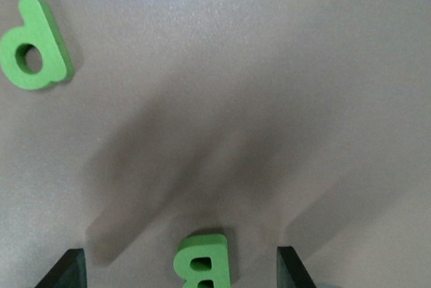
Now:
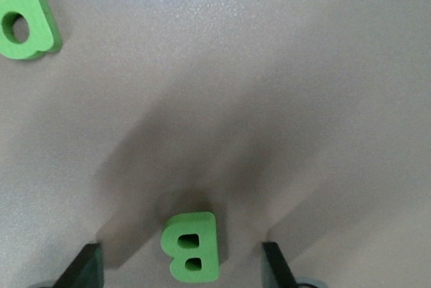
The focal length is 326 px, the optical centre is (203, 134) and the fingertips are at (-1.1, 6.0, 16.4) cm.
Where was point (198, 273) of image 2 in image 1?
out of view
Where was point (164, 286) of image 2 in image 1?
out of view
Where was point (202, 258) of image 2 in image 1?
[214, 280]
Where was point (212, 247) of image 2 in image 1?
[224, 269]
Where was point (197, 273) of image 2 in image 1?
out of view
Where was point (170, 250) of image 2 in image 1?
[183, 272]
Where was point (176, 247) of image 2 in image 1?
[189, 270]
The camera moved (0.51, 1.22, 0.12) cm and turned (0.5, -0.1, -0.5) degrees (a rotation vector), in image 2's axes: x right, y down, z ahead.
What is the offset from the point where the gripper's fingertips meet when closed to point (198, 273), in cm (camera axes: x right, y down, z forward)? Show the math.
Same point in image 1: out of view, so can't triangulate
Depth by eye ≈ 14.8 cm
Right of the camera = (x − centre x) × depth / focal length = (198 − 203) × 14.8 / 326 = -0.2 cm
Down from the camera = (y − centre y) × depth / focal length = (273 − 134) × 14.8 / 326 = 6.3 cm
From the fingertips = (right, down, depth) − fingertips = (-0.2, 6.3, 14.8) − (-1.1, 6.0, 16.4) = (0.9, 0.3, -1.6) cm
If I closed now, would that point be between the fingertips? yes
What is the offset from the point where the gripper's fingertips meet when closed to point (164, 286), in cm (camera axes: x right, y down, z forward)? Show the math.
Same point in image 1: out of view, so can't triangulate
Depth by eye ≈ 15.7 cm
Right of the camera = (x − centre x) × depth / focal length = (164 − 203) × 15.7 / 326 = -1.9 cm
Down from the camera = (y − centre y) × depth / focal length = (286 − 134) × 15.7 / 326 = 7.3 cm
From the fingertips = (right, down, depth) − fingertips = (-1.9, 7.3, 15.7) − (-1.1, 6.0, 16.4) = (-0.8, 1.3, -0.7) cm
If I closed now, would that point be between the fingertips? maybe
